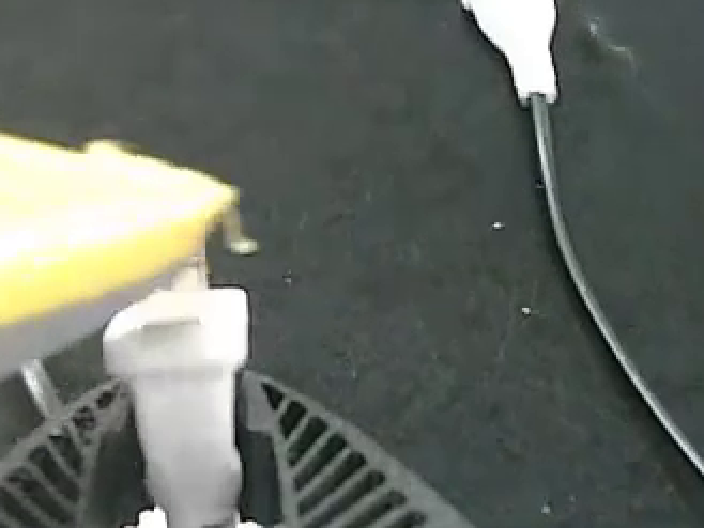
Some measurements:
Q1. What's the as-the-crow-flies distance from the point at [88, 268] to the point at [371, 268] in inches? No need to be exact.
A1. 6 inches

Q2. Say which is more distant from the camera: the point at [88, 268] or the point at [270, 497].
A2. The point at [270, 497]

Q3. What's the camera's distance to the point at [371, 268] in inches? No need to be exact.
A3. 9 inches

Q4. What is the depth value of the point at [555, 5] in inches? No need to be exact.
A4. 11 inches

